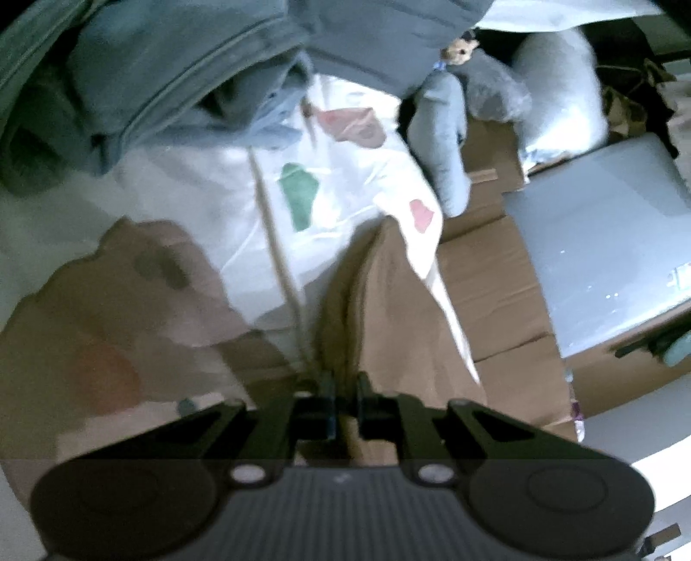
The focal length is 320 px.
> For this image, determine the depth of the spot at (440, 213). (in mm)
around 544 mm
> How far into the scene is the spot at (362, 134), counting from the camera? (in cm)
around 42.1 cm
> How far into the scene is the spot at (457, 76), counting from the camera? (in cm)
around 56.9 cm
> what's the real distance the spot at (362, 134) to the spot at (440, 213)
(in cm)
around 20.9 cm
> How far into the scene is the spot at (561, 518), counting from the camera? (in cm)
around 3.8 cm
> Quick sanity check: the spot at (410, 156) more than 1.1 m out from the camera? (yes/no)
no
